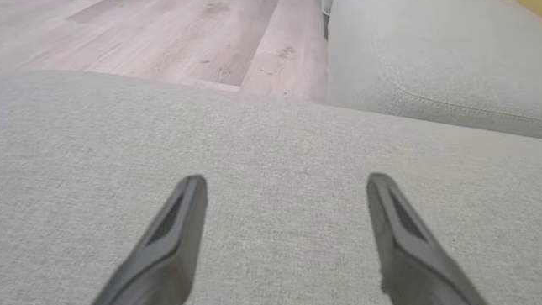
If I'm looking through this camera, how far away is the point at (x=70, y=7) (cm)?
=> 169.6 cm.
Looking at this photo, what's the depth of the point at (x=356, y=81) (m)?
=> 0.706 m.
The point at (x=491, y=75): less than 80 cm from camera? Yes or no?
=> Yes.
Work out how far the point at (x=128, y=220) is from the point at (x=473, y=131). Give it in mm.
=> 346 mm.
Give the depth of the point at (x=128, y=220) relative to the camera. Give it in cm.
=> 24.1 cm.
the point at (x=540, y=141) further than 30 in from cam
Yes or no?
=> No.
